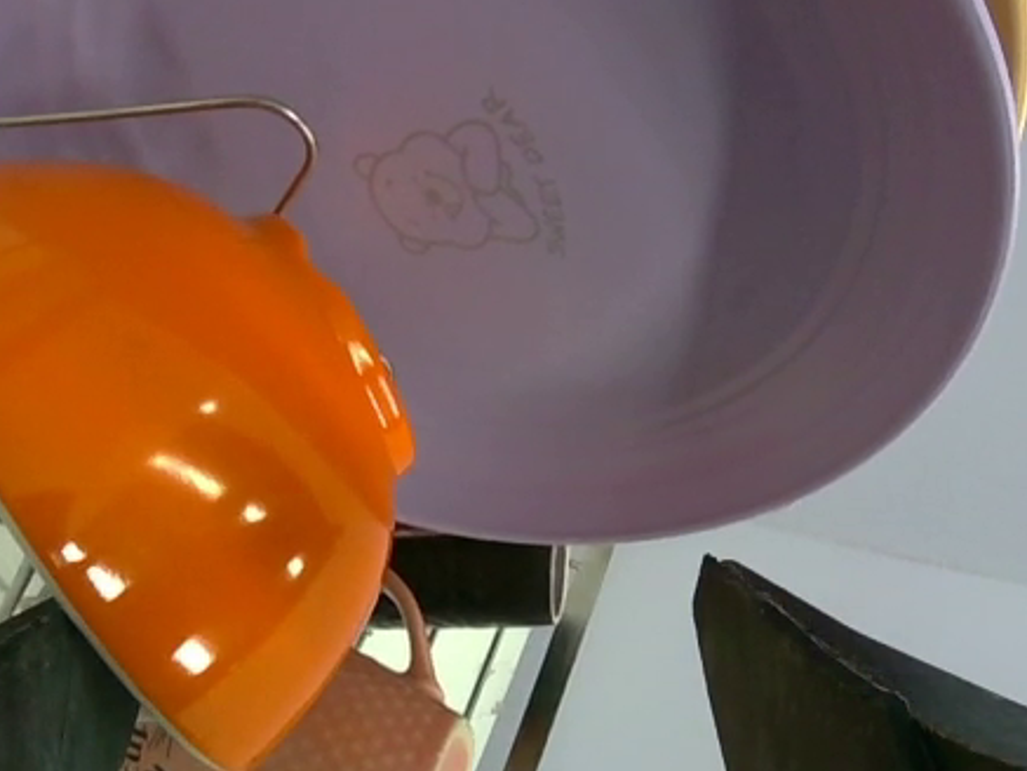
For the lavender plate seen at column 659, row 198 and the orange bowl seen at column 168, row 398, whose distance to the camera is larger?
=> the lavender plate
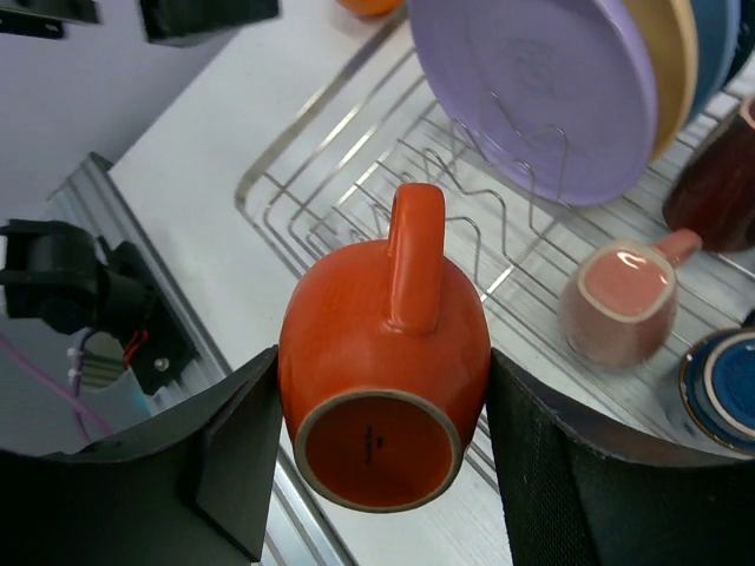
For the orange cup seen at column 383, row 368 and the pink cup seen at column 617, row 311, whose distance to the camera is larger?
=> the pink cup
